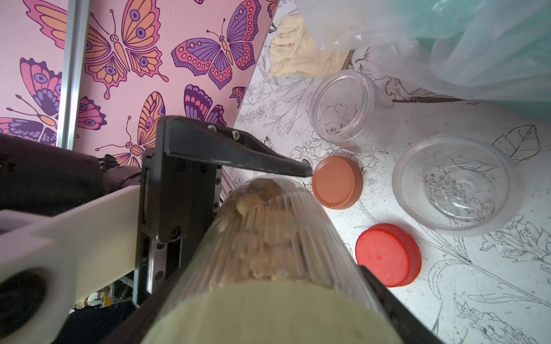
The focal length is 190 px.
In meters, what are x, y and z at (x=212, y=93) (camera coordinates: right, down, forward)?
(-0.190, -0.228, 0.631)

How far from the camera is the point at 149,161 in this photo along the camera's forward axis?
4.62 inches

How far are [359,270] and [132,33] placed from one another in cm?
63.7

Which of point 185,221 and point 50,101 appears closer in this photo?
point 185,221

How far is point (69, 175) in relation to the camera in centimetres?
13.7

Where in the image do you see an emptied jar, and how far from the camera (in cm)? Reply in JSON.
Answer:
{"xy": [342, 110], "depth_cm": 23.2}

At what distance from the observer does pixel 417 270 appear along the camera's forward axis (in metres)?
0.231

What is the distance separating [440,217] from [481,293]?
0.073 metres

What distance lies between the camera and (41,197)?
0.411 ft

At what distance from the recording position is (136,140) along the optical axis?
584mm

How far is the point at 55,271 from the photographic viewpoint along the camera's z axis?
0.230 feet

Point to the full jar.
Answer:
(268,238)

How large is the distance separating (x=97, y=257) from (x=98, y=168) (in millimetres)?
88

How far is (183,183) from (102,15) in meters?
0.550

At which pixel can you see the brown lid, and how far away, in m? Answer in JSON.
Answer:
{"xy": [337, 182], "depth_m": 0.313}

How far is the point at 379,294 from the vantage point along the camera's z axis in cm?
7.2

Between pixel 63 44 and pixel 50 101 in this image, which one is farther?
pixel 50 101

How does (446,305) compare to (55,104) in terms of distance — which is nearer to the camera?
(446,305)

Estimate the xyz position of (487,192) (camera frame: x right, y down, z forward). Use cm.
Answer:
(22.7, 2.3, 20.2)

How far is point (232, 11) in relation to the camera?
552 mm
